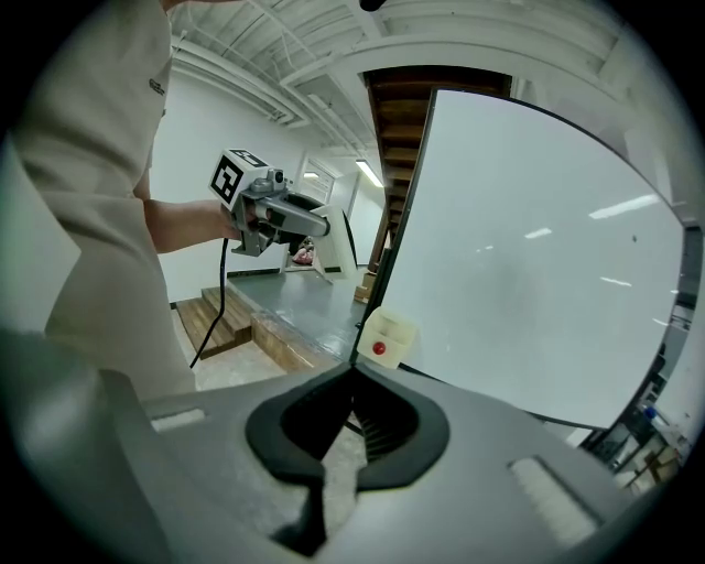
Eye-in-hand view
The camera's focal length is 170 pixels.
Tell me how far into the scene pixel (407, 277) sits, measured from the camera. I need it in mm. Its depth is about 436mm.
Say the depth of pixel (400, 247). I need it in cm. Close to 43.6cm.
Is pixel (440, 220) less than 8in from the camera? No
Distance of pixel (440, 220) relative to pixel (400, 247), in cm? They're about 12.4cm apart.
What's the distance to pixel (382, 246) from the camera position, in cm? The depth is 285.5cm.
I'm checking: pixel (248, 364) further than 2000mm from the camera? No
